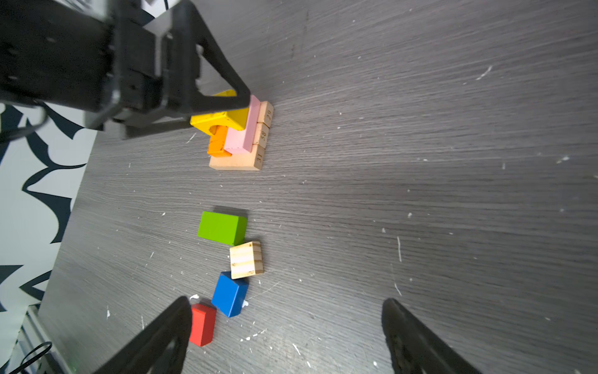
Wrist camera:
Suppose the picture is rotated 360 degrees. Which side of the gripper would the yellow block at x=233, y=118 then be on, left or right? Answer: Left
If a gradient fades the image to black at its bottom edge, which of the blue square at x=227, y=300 or the yellow block at x=233, y=118 would be dimmed more? Answer: The blue square
From the camera's view, which way would the yellow block at x=233, y=118 have to be slid to move it away from the gripper, right or left? Answer: Left
